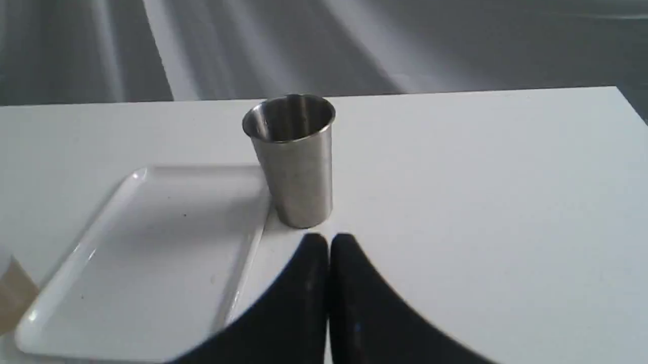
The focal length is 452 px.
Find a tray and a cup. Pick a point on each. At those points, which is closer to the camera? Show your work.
Tray: at (151, 252), depth ≈ 47.7 cm
Cup: at (294, 160), depth ≈ 41.7 cm
Depths: 41.7 < 47.7
Answer: cup
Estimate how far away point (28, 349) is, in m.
0.390
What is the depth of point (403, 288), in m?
0.412
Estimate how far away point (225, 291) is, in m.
0.427
